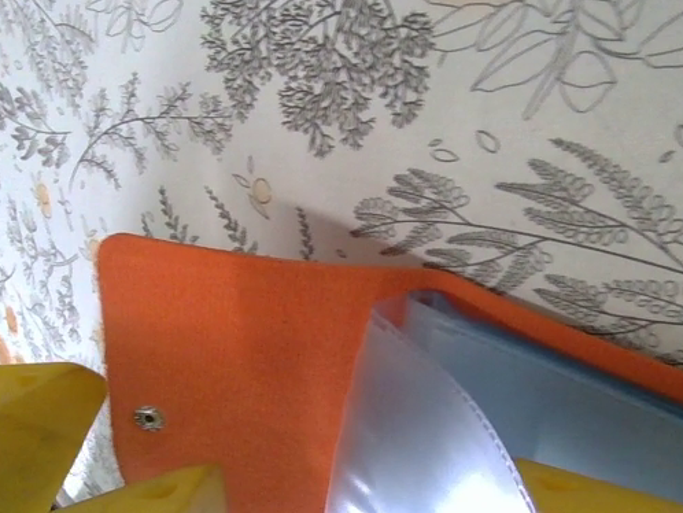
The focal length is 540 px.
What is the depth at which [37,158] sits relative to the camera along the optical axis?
0.270 meters

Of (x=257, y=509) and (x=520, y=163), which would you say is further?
(x=257, y=509)

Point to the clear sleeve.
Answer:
[429,461]

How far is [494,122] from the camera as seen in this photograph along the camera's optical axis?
10.5cm

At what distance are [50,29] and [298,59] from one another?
15.4 cm

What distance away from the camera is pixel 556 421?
94 millimetres

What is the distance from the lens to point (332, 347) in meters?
0.122

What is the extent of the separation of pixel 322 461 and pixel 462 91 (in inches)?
3.68

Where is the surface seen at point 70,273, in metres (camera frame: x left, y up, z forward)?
(0.137, -0.009, 0.272)

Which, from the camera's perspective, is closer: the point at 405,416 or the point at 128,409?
the point at 405,416

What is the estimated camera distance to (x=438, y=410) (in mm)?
99

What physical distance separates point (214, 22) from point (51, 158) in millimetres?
145

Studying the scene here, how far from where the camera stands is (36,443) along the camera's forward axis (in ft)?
0.481

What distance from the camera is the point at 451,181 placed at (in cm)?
11.4

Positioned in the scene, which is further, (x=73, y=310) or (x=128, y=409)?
(x=73, y=310)

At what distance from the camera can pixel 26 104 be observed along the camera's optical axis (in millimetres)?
265

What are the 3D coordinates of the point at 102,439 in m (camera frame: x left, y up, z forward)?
(0.132, -0.101, 0.291)

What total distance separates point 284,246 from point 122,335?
1.95 inches
